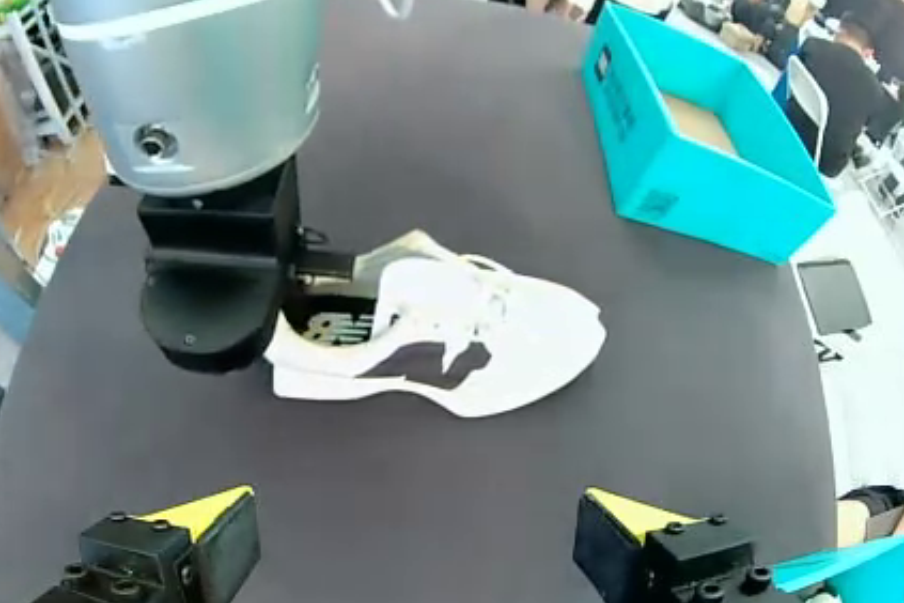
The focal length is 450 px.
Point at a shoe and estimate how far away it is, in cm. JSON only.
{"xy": [462, 332], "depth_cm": 31.2}
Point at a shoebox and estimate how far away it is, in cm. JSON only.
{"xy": [710, 161], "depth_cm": 38.2}
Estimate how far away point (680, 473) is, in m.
0.364
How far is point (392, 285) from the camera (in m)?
0.290
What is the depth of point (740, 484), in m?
0.363
